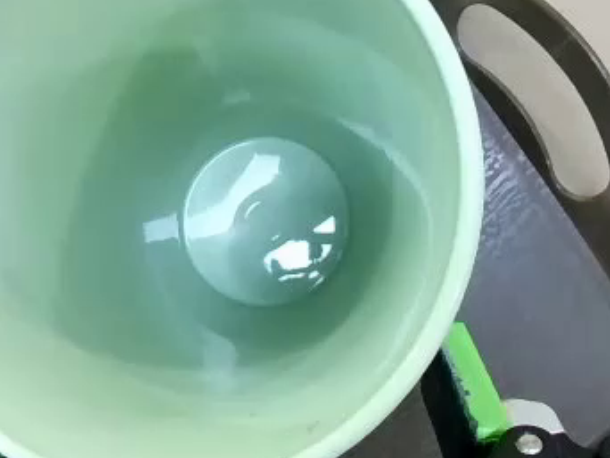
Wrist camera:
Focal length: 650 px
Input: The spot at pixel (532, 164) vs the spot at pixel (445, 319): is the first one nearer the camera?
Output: no
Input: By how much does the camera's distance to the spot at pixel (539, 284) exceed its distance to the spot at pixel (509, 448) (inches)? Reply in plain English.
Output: Close to 5.3 inches.
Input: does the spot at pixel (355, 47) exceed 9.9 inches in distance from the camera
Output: no
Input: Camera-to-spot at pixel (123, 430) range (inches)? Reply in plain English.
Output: 3.9 inches, roughly.
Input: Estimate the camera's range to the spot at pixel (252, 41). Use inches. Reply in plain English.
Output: 4.7 inches or so.
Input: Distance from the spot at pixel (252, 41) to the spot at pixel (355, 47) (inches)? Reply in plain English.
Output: Around 0.9 inches, point to point.
